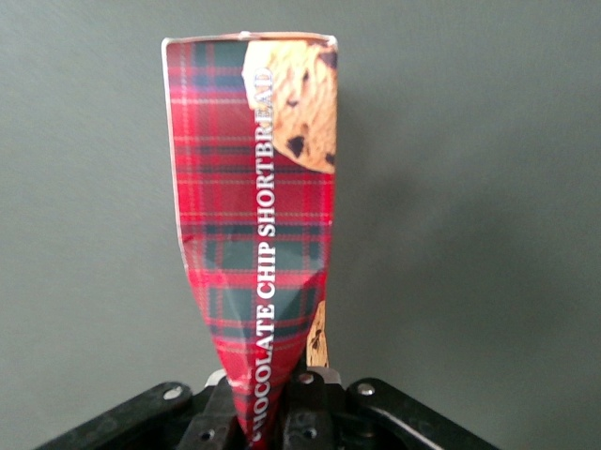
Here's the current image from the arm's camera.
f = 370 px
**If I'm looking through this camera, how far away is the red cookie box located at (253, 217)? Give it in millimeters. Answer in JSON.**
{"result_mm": 87}

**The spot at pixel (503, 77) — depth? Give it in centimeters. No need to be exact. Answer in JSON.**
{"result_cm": 17}

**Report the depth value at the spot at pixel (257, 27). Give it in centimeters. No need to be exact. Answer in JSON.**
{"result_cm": 17}

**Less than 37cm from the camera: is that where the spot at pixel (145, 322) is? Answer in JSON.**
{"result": true}

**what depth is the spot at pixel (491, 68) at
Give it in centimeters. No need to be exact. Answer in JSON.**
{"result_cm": 17}

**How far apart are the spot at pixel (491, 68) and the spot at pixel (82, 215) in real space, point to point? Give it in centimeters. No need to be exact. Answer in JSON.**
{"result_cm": 21}

